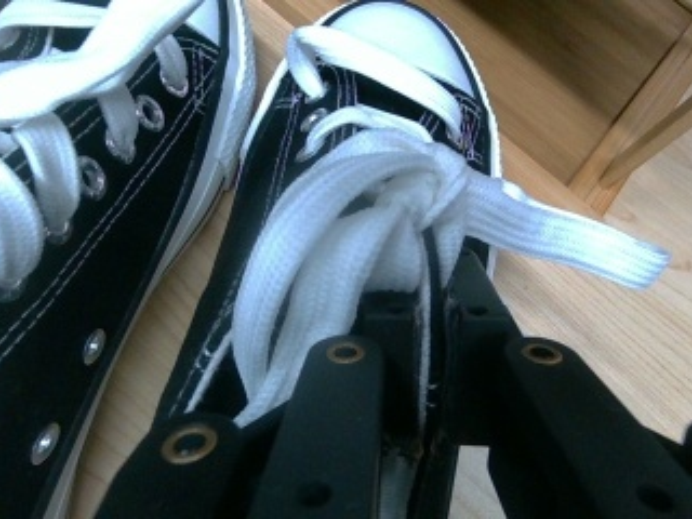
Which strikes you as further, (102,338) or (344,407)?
(102,338)

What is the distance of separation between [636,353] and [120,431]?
192 mm

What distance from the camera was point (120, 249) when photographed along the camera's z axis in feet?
0.388

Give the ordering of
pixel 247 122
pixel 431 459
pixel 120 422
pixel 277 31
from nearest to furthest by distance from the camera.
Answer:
pixel 431 459, pixel 120 422, pixel 247 122, pixel 277 31

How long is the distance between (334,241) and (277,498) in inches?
1.97

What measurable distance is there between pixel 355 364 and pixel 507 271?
136 mm

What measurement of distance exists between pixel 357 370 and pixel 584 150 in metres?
0.199

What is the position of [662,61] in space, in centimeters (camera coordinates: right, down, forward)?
(18.0, -11.2, 25.5)

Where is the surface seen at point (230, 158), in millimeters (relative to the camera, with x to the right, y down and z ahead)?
(-39, -35, 164)

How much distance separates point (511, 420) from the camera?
0.068 meters

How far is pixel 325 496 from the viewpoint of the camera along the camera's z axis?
5.0 cm

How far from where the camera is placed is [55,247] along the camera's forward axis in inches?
3.82

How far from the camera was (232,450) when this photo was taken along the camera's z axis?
0.057 metres

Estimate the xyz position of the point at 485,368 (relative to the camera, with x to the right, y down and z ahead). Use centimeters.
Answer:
(2.4, 1.8, 7.8)

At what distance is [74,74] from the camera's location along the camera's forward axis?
93 millimetres

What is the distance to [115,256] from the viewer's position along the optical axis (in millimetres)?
117

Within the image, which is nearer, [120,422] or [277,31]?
[120,422]

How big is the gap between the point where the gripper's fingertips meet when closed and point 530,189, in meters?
0.114

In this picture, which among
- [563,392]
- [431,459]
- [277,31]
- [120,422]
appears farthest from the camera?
[277,31]

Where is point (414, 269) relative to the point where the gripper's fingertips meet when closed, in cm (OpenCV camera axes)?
(-0.1, -0.4, -1.9)

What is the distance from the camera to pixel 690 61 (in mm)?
258

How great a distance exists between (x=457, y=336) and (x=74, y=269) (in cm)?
8.1

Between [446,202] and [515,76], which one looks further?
[515,76]

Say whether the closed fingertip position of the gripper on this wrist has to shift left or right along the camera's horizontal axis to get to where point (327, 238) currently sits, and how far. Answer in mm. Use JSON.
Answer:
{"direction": "left", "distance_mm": 18}

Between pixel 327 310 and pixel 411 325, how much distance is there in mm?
17

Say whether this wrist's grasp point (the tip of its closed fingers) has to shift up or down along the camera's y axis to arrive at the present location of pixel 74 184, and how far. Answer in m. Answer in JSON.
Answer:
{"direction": "up", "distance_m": 0.022}

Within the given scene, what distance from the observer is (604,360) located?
0.599 ft
